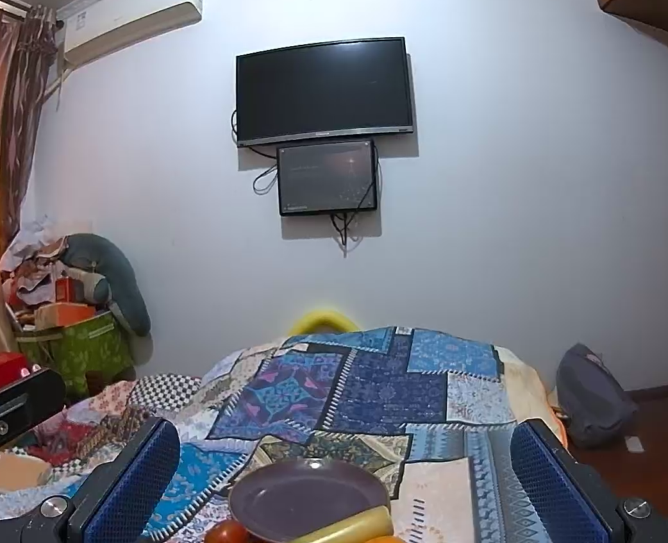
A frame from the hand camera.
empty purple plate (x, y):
307,495
